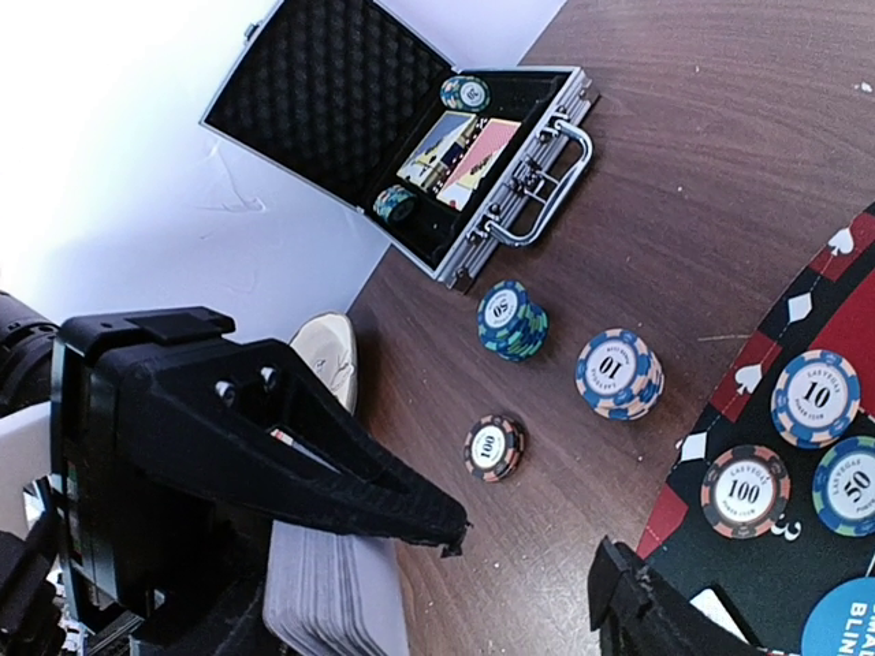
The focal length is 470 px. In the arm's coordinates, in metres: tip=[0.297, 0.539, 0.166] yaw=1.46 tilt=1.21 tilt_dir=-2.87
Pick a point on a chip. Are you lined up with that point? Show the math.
Chip: at (745, 485)
Where the gripper would land if lowered straight down: (451, 572)
Gap right in the picture ≈ 0.043 m
Gap up in the picture ≈ 0.028 m
Picture right, in the arm's axes = (cos(yaw), sin(yaw)) = (cos(1.46), sin(1.46)) = (0.111, 0.994)
Picture up, in the arm's axes = (-sin(yaw), cos(yaw)) = (-0.994, 0.111)
Move = gap right * picture right + gap up * picture up = 0.043 * (0.111, 0.994) + 0.028 * (-0.994, 0.111) = (-0.023, 0.046) m
Target = tip + move = (0.297, 0.539) + (-0.023, 0.046) = (0.274, 0.585) m
Distance to move = sqrt((-0.023)^2 + 0.046^2) = 0.051 m
Lined up (within 0.02 m)? 0.051 >= 0.02, so no
